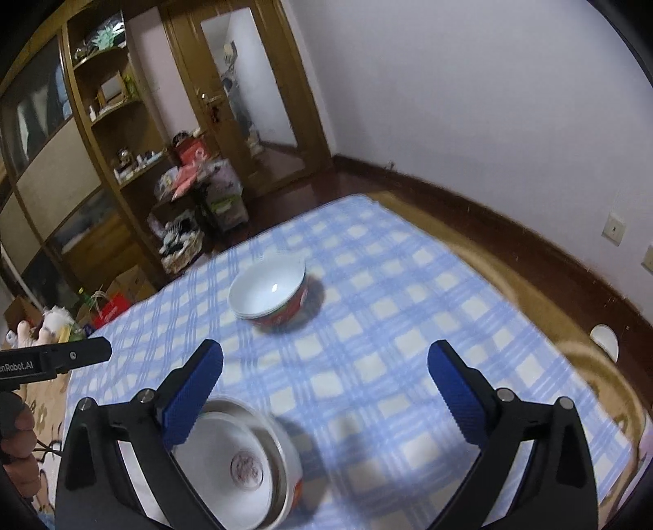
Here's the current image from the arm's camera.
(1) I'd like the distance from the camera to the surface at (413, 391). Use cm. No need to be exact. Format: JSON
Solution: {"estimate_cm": 21}
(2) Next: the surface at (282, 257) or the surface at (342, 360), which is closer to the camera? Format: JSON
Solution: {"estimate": "surface at (342, 360)"}
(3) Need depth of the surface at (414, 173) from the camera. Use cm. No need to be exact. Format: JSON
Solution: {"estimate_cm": 134}
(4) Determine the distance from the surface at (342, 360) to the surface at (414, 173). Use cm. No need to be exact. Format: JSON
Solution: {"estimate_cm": 136}
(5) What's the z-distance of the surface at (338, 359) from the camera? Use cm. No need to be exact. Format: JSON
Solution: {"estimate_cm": 26}
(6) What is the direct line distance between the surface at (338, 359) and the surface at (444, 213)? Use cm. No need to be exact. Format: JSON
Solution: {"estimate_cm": 118}
